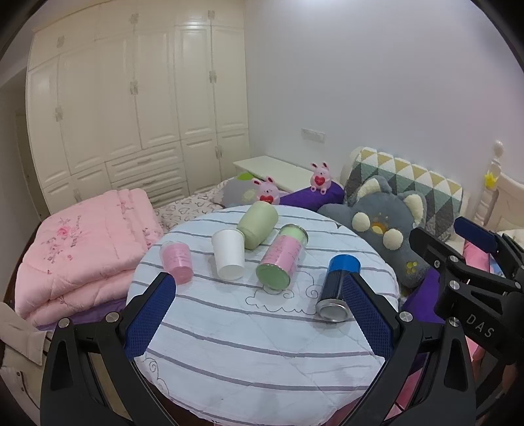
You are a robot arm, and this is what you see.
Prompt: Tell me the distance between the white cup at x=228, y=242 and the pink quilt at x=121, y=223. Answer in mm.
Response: 832mm.

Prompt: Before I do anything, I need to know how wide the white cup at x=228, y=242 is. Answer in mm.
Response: 58mm.

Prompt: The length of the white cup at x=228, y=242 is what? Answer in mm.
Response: 102mm.

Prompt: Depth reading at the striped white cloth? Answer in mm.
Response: 249mm.

